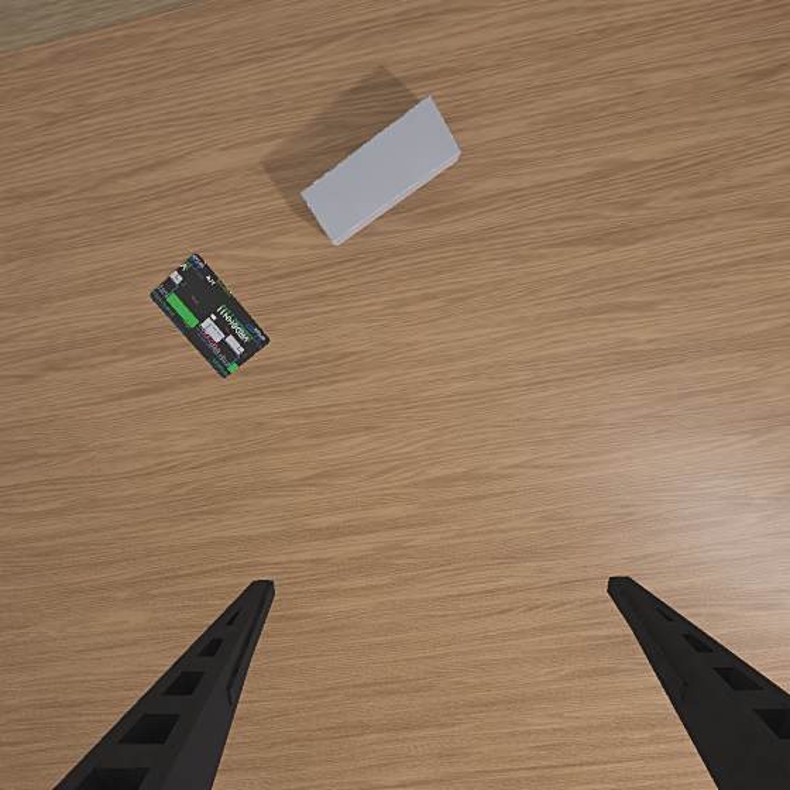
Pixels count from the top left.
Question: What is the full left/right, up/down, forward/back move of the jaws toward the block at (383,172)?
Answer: Move 1.9 centimeters left, 12.9 centimeters up and 22.7 centimeters forward.

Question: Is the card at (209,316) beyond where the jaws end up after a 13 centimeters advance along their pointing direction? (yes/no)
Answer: yes

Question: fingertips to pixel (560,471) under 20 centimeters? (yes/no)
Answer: no

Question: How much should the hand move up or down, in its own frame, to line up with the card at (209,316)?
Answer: Shift 3.2 centimeters up to line up.

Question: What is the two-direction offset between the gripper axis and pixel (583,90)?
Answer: 11.6 centimeters right and 18.3 centimeters up, roughly.

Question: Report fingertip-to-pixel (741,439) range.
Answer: Pixel (741,439) is 37.9 centimeters away.

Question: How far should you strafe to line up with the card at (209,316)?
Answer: About 15.9 centimeters left, I think.

